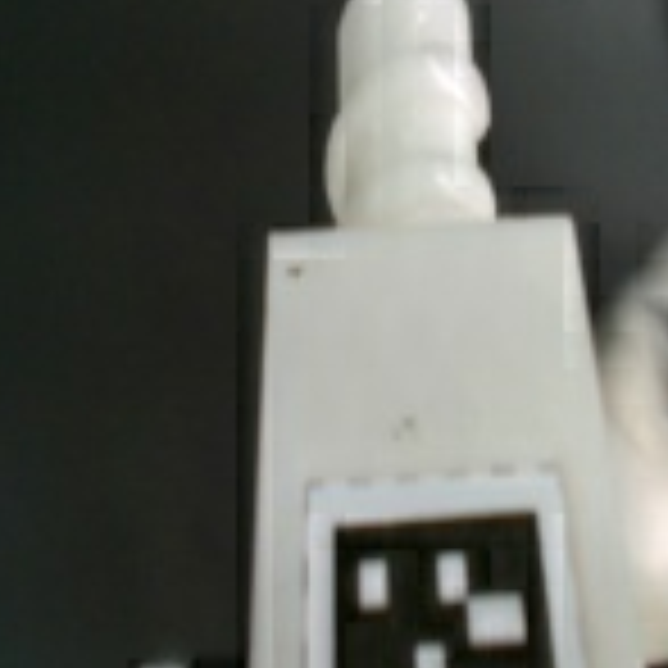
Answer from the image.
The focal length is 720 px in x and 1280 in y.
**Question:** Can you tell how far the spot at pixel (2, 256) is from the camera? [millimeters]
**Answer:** That's 243 millimeters.

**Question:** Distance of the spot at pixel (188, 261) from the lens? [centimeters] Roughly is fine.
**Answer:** Maybe 25 centimeters.

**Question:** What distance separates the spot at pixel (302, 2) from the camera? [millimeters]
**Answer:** About 244 millimeters.

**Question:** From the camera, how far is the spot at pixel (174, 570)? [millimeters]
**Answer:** 249 millimeters, roughly.

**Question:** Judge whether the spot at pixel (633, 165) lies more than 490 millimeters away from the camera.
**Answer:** No

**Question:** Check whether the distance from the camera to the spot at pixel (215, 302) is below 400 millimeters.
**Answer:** Yes

